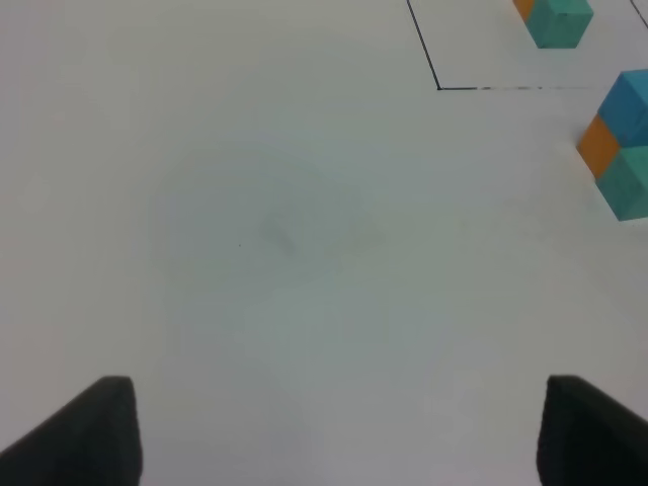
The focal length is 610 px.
sideways move to the blue cube at (x=624, y=108) (centimeters; use signs: + is right): 21.2
